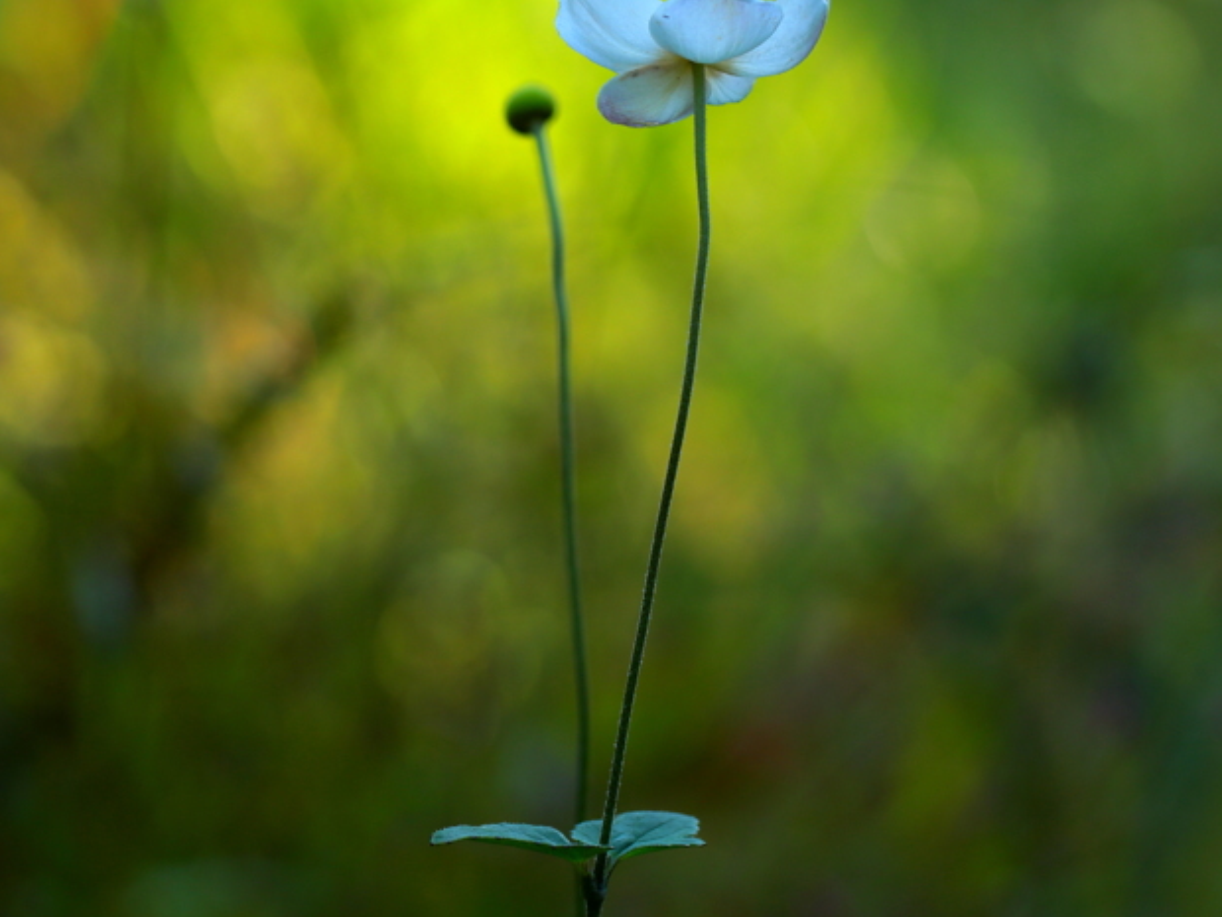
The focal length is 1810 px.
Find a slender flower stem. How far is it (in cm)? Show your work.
Location: (570, 495)
Endpoints: (546, 133), (582, 817)
Size in the image = √((582 − 546)² + (817 − 133)²) = 685 px
True size ≈ 14.2 cm
Distance from the camera = focal length × true size ÷ size in the image = 1810 × 14.2 ÷ 685 = 37.5 cm
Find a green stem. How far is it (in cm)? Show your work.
Location: (661, 525)
Endpoints: (596, 906), (702, 73)
Size in the image = √((702 − 596)² + (906 − 73)²) = 840 px
True size ≈ 15.3 cm
Distance from the camera = focal length × true size ÷ size in the image = 1810 × 15.3 ÷ 840 = 33.0 cm
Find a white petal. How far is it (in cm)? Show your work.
Location: (714, 22)
Endpoints: (653, 28), (785, 16)
Size in the image = √((785 − 653)² + (28 − 16)²) = 133 px
True size ≈ 2.6 cm
Distance from the camera = focal length × true size ÷ size in the image = 1810 × 2.6 ÷ 133 = 35.4 cm
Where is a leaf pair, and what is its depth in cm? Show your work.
Location: (586, 837)
Endpoints: (428, 839), (698, 835)
Size in the image = √((698 − 428)² + (839 − 835)²) = 270 px
True size ≈ 5.4 cm
Distance from the camera = focal length × true size ÷ size in the image = 1810 × 5.4 ÷ 270 = 36.2 cm
